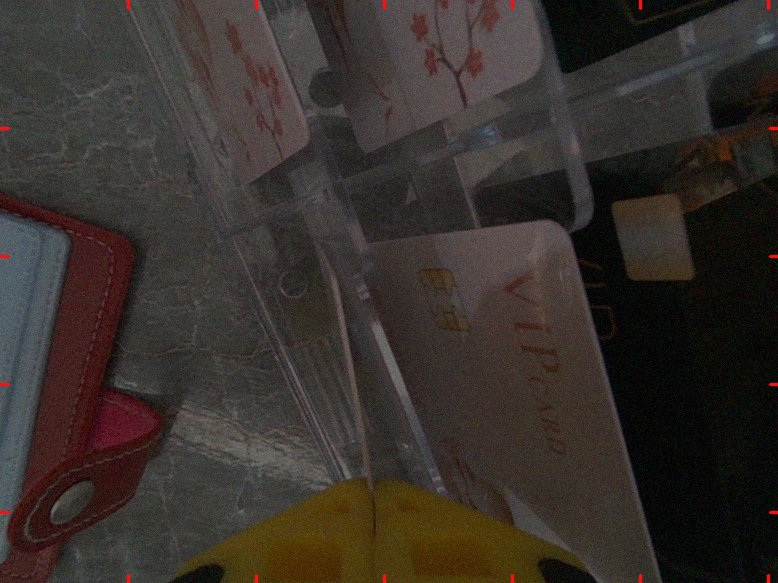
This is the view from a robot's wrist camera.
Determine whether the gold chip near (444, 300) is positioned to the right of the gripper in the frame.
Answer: yes
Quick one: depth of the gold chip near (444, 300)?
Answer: ~8.6 cm
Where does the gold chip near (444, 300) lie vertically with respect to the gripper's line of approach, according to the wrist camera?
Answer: 3.6 cm up
